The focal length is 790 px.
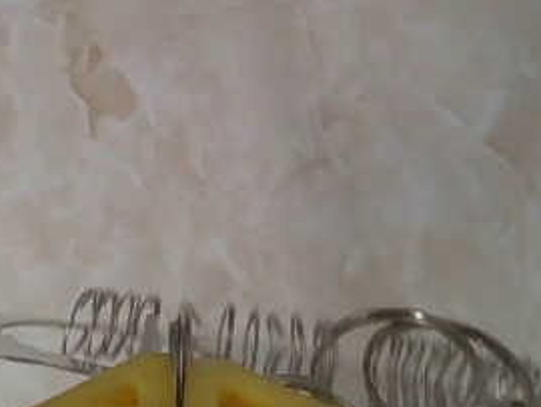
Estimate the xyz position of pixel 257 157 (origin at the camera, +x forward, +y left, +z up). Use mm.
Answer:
(378, 7, 22)

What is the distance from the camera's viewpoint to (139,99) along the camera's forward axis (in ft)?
1.23

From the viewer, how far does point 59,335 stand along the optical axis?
372 millimetres

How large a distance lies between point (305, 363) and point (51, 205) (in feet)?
0.46

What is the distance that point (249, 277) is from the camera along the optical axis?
377 mm

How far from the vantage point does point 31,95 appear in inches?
14.66

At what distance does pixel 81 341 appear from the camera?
373mm

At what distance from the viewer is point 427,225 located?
0.38 m

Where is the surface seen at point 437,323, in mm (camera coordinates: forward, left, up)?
(381, -75, -54)

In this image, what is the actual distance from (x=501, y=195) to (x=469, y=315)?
57 millimetres

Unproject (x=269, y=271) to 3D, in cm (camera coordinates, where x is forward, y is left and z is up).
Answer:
(37.7, 0.1, -3.1)

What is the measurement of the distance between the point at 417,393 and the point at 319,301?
0.195 feet

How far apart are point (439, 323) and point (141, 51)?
0.19 meters

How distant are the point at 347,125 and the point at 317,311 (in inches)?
3.46

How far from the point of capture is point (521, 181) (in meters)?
0.38

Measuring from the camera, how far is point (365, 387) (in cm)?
37.9

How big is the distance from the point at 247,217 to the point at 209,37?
89 millimetres

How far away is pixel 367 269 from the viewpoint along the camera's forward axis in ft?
1.25
